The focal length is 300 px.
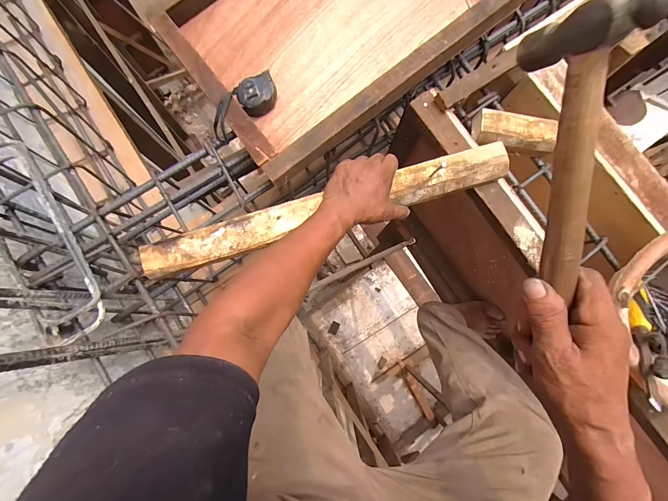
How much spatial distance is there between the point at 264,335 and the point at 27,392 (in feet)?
1.352

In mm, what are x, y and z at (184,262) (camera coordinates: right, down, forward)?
(-237, 20, 482)

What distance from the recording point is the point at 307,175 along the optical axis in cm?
88.3

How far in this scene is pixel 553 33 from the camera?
0.666 ft

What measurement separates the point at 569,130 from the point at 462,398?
21.21 inches

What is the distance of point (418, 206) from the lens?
33.37 inches

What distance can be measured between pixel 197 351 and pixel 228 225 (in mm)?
288

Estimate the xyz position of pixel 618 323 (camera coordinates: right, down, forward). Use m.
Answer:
(0.211, 0.054, 0.226)

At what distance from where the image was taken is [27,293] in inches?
15.74

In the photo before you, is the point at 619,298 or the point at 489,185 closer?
the point at 619,298

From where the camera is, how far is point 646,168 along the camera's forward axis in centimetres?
51.5

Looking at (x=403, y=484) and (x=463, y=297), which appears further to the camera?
(x=463, y=297)

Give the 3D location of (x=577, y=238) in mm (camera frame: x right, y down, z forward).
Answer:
(182, -9, 229)

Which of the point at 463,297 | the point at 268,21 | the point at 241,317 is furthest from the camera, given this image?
the point at 463,297

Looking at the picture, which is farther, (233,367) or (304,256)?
(304,256)

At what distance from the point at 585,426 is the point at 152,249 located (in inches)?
21.99

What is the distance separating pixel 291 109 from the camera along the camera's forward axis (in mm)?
538

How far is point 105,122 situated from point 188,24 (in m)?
0.504

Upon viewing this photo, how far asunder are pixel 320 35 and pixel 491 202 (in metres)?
0.421

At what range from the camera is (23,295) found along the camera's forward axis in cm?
39.3

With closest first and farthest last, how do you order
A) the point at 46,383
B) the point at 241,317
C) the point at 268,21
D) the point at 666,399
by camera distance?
the point at 241,317
the point at 666,399
the point at 46,383
the point at 268,21

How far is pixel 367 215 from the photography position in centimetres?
44.3

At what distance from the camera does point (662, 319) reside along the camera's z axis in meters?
0.484
